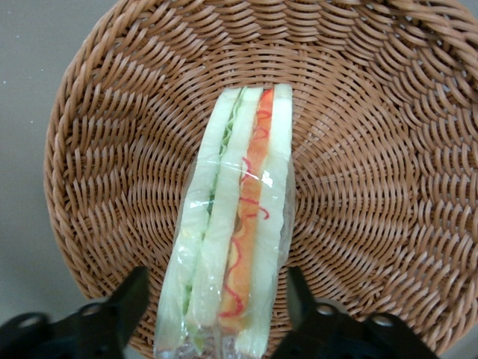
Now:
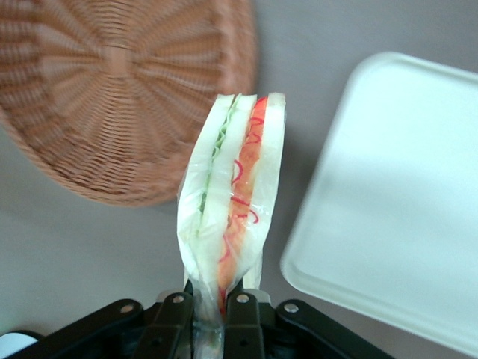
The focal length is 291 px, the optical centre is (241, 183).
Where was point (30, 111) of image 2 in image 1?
[103, 211]
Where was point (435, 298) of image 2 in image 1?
out of view
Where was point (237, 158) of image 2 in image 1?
moved
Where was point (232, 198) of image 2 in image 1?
moved
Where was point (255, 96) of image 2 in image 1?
moved
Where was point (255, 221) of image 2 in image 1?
moved
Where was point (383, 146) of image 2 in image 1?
out of view
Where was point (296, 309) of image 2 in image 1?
on the gripper
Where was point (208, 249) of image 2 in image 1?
moved
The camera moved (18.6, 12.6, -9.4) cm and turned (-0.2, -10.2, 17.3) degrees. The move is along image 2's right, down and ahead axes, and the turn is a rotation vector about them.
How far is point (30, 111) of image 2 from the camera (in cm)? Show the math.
Match in image 1: (103, 211)
Lens distortion: small
Without the rotation = (103, 211) rotated by (0.2, 10.2, -17.3) degrees = (175, 238)
Disparity in x = 175 - 30 = 145 px
Pixels from centre = 175 - 241 = -66 px
Depth = (focal length · move right - pixels from centre · move ahead) / disparity = (291 · 18.6 - (-66) · (-9.4)) / 145 = (5412.6 - 620.4) / 145 = 4792.2 / 145 = 33.0 cm
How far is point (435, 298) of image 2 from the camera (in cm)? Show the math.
Match in image 1: out of view, so can't triangulate
Depth by eye ≈ 32.0 cm
